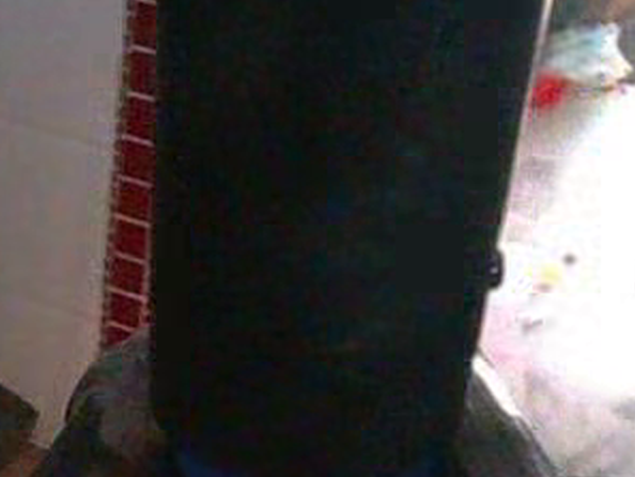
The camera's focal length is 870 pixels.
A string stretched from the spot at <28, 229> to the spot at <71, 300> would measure 10.4 cm.
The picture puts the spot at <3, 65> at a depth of 98.5 cm.
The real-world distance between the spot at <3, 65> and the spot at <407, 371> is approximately 101.6 cm.
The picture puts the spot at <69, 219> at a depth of 103.2 cm.
